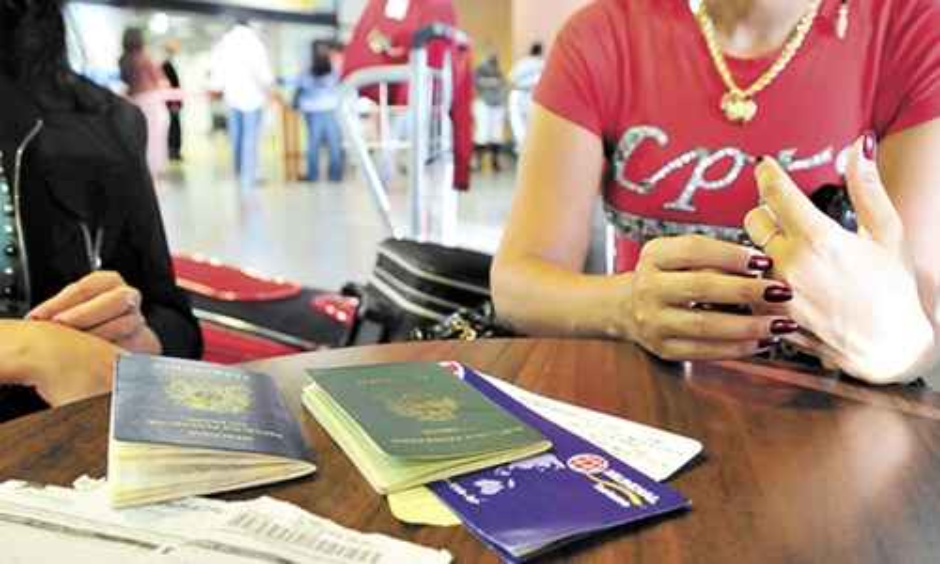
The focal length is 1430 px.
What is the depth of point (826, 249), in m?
1.54
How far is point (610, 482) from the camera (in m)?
1.36
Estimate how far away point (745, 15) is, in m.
2.02
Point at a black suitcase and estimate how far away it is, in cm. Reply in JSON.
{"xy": [418, 288], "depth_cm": 239.0}
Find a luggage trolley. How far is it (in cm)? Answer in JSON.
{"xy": [408, 136], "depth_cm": 421.2}
